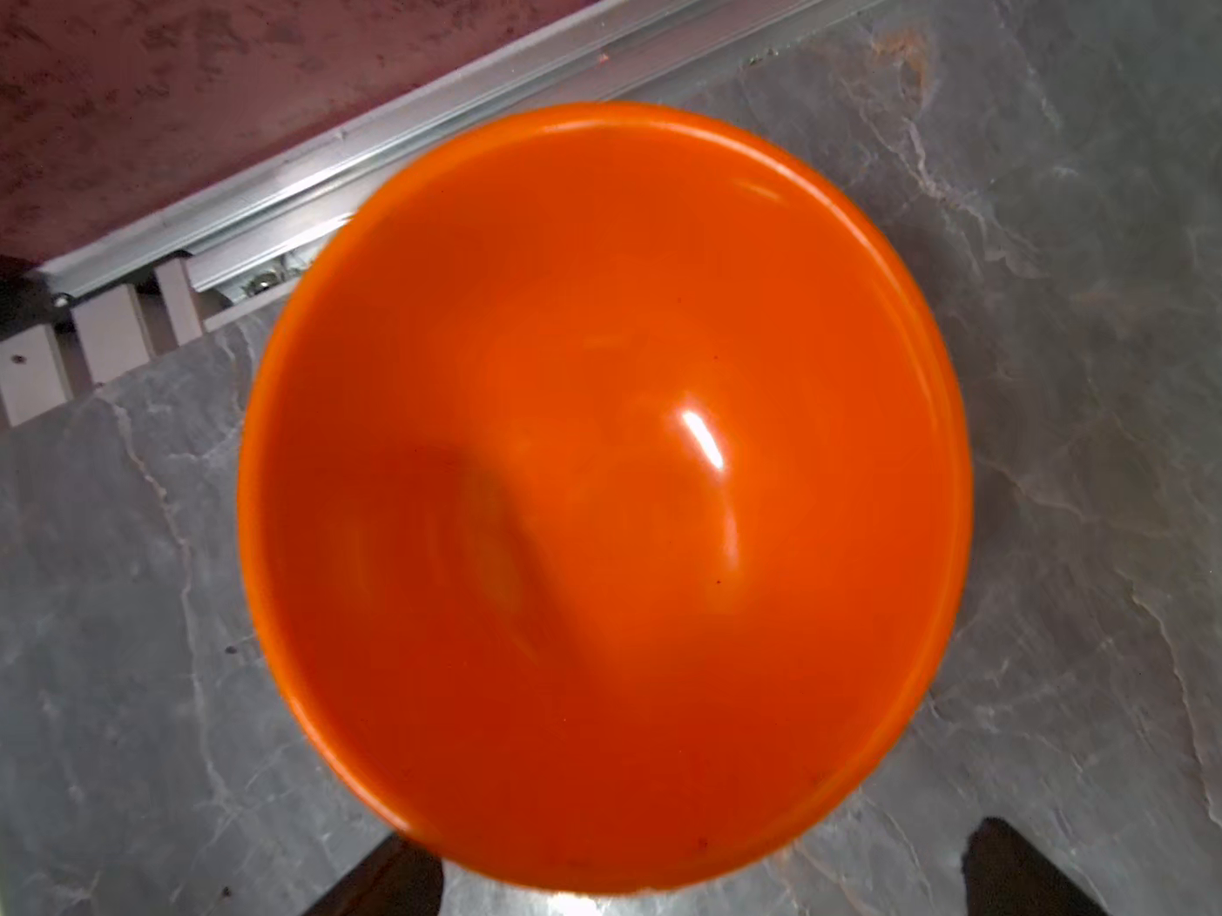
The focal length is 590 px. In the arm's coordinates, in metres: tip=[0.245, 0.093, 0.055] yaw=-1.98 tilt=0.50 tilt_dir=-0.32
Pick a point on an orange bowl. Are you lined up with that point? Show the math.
Orange bowl: pixel (610, 473)
Where the gripper would land: (700, 850)
Offset right in the image ~ -0.022 m
Offset up in the image ~ 0.061 m
Image right, in the arm's axes = (cos(yaw), sin(yaw)) = (cos(-1.98), sin(-1.98)) = (-0.398, -0.917)
Image up, in the arm's axes = (-sin(yaw), cos(yaw)) = (0.917, -0.398)
Move = offset right * image right + offset up * image up = -0.022 * (-0.398, -0.917) + 0.061 * (0.917, -0.398) = (0.065, -0.004) m
New position = tip + move = (0.245, 0.093) + (0.065, -0.004) = (0.310, 0.089) m
Distance to move = sqrt(0.065**2 + (-0.004)**2) = 0.065 m
Lined up (within 0.02 m)? 0.065 >= 0.02, so no
